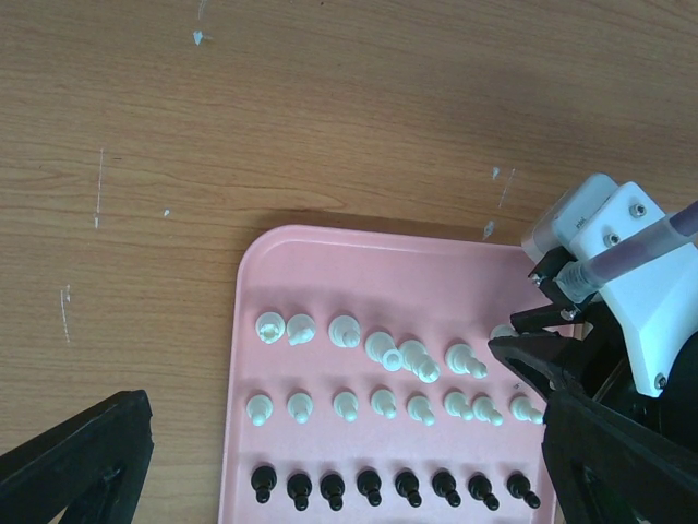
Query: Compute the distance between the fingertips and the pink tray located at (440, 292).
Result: roughly 7.7 inches
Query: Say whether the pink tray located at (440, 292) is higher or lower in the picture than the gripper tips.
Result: higher
